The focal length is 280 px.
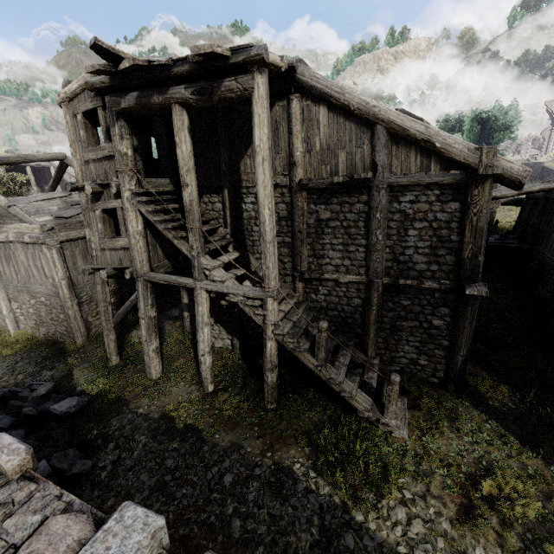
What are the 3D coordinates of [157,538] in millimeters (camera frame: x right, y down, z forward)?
(-1026, 2258, 2389)

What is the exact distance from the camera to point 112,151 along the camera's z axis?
8.47 metres

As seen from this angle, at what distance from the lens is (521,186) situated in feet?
21.6

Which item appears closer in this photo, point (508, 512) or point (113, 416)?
point (508, 512)

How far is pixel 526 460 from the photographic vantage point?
6.46m

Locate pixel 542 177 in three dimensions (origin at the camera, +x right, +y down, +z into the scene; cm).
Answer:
(3721, -1390, 3884)

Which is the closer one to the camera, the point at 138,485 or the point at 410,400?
the point at 138,485

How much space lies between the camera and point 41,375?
446 inches

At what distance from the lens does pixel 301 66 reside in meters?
7.58

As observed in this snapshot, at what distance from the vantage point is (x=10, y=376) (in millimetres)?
11445

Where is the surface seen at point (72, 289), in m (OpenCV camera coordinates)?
(-9.24, 0.57, 12.51)

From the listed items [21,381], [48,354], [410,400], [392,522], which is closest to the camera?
[392,522]

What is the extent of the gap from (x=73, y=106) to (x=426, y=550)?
13.9 m

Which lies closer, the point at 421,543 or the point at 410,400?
the point at 421,543

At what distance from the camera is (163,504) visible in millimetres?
6422

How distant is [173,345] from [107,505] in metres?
5.94

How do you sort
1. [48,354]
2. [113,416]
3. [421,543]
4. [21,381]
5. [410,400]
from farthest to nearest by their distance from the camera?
[48,354]
[21,381]
[113,416]
[410,400]
[421,543]

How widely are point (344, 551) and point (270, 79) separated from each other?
1137 centimetres

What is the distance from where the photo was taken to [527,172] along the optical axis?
6.48 meters

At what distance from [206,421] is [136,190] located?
7251 millimetres

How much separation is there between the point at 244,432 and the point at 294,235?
6.12 metres

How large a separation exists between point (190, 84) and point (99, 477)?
10147 millimetres

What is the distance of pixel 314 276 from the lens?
8.97 m
